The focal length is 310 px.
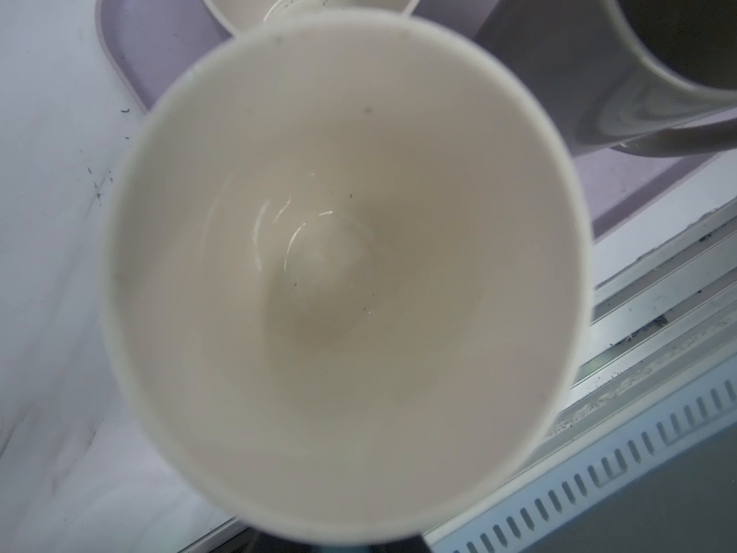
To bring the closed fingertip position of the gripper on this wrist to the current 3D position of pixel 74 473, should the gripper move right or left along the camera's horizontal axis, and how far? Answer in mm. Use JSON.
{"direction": "left", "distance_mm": 181}

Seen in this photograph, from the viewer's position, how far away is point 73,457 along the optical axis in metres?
0.18

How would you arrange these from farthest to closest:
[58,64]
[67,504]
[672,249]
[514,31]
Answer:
[672,249] → [67,504] → [58,64] → [514,31]

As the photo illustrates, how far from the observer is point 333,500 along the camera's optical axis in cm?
5.6

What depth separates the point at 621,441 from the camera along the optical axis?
0.24 m

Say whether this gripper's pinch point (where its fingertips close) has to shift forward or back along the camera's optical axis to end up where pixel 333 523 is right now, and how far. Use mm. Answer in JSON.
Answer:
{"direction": "back", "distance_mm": 45}

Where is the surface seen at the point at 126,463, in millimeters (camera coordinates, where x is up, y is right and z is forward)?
(-114, -157, 189)

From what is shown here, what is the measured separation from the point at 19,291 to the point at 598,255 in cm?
37.0

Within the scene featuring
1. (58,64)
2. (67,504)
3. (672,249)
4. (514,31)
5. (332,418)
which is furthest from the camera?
(672,249)

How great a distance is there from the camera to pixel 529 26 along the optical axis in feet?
0.35

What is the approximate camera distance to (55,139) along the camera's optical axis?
165mm

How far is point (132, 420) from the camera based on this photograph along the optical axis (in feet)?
0.61

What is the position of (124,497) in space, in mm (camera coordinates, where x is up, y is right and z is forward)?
(-136, -161, 191)

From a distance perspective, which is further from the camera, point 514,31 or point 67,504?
point 67,504

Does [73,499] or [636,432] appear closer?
[73,499]

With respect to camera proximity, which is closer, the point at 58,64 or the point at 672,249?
the point at 58,64

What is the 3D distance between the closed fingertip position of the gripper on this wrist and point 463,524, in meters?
0.19

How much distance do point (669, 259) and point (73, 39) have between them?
0.40 metres

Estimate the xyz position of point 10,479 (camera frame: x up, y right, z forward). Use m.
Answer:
(-0.123, -0.230, 0.180)

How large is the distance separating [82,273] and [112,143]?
0.08 metres

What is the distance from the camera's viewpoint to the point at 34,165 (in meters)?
0.16

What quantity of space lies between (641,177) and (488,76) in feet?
0.74

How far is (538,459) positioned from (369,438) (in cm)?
21.4

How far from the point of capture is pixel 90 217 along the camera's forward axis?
0.17m

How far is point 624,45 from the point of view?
3.39 inches

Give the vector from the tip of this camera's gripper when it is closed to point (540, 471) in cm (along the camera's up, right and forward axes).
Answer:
(-7.8, 12.7, 13.5)
